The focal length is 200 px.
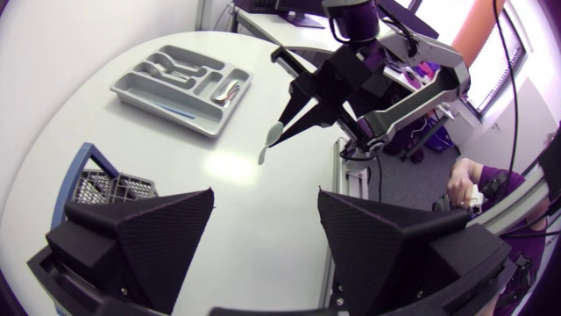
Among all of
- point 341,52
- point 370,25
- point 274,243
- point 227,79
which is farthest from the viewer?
point 227,79

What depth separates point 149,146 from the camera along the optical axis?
0.401 meters

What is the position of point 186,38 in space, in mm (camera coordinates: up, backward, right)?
(466, -735, -382)

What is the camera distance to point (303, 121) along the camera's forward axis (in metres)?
0.236

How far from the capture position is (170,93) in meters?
0.475

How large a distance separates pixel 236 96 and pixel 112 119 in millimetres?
358

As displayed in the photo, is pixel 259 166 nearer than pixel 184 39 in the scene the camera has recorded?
Yes

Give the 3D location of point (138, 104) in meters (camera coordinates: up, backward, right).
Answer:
(0.103, -0.428, -0.351)

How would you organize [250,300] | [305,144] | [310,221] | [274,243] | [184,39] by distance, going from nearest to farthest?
[250,300]
[274,243]
[310,221]
[305,144]
[184,39]

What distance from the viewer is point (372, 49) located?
22.1cm

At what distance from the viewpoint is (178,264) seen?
0.066 metres

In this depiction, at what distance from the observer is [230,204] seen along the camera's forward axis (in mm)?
379

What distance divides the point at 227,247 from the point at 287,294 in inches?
5.74

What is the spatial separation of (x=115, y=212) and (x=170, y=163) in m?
0.392

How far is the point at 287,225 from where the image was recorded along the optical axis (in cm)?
38.4

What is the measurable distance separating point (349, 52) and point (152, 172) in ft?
1.358

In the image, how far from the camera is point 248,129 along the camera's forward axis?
51.0 cm

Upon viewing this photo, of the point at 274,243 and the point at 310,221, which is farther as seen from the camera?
the point at 310,221

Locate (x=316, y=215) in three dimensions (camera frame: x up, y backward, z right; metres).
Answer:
(-0.160, -0.413, 0.097)

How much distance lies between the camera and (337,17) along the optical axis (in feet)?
0.683

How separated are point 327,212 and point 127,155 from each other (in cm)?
45.3

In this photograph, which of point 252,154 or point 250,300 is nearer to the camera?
point 250,300

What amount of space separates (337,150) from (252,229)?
306 millimetres
